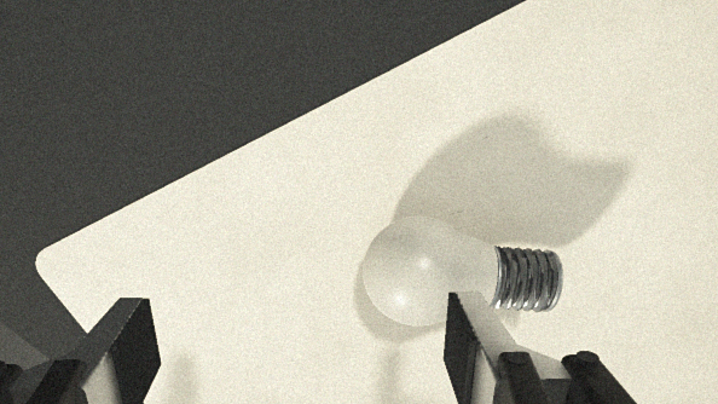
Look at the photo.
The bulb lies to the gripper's right.
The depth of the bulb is 200 millimetres.
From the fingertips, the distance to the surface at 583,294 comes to 154 millimetres.
